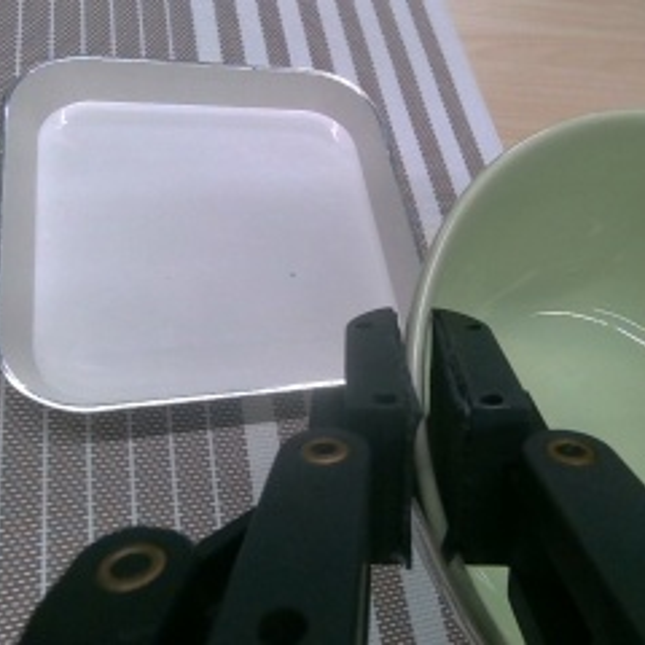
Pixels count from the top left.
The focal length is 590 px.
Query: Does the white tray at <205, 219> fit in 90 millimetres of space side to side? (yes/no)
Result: no
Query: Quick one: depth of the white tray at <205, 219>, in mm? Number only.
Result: 235
